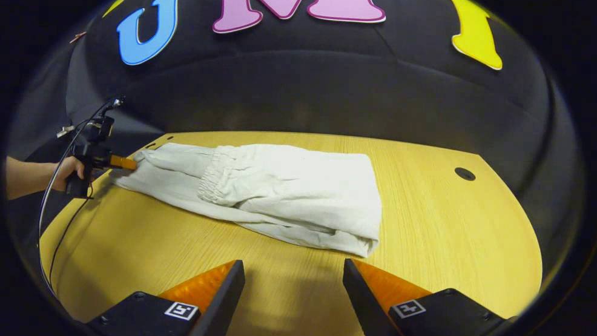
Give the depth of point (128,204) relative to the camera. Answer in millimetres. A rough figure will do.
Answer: Seen from the camera, point (128,204) lies at a depth of 278 mm.
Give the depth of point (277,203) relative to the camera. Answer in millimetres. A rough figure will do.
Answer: Seen from the camera, point (277,203) lies at a depth of 223 mm.
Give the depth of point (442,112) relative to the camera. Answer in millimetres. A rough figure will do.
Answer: Seen from the camera, point (442,112) lies at a depth of 343 mm.
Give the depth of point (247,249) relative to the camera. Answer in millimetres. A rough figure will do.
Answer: Seen from the camera, point (247,249) lies at a depth of 201 mm.
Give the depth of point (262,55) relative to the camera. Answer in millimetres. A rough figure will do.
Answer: Seen from the camera, point (262,55) lies at a depth of 357 mm.
